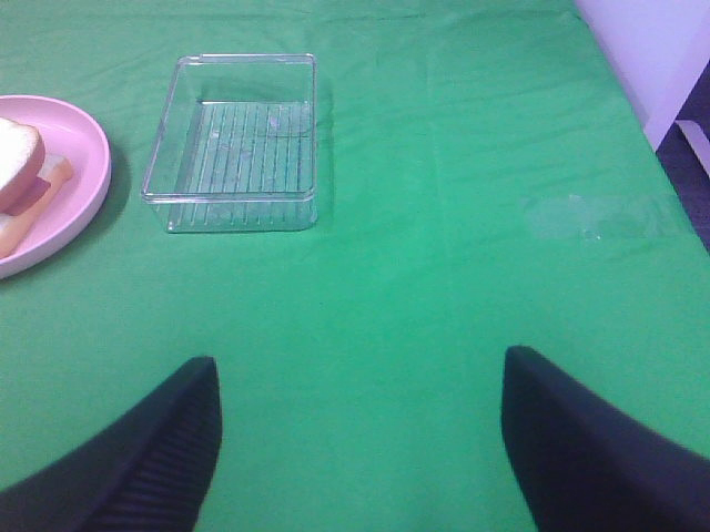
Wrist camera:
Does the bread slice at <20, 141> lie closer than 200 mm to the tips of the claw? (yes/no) no
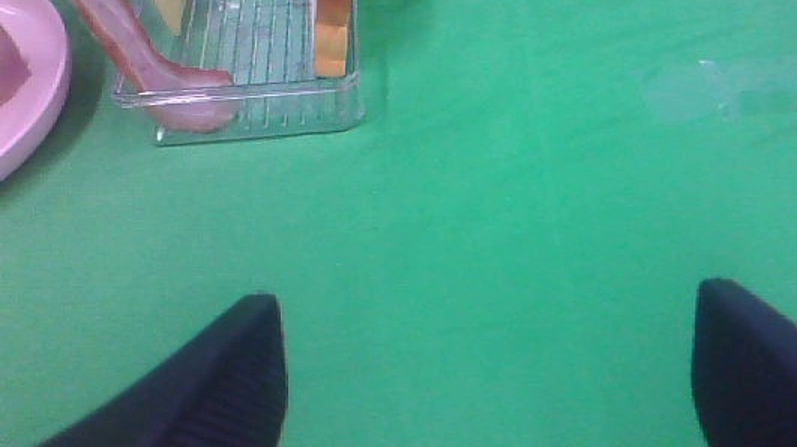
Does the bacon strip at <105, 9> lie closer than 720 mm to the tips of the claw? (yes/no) yes
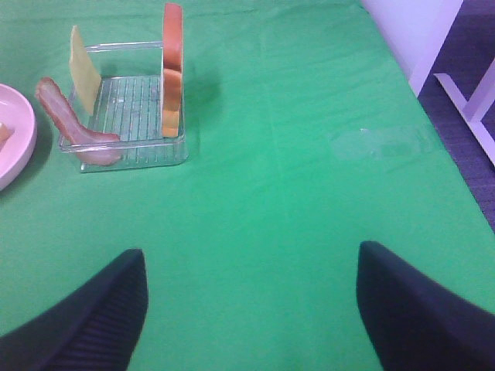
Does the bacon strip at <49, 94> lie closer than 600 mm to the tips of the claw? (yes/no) yes
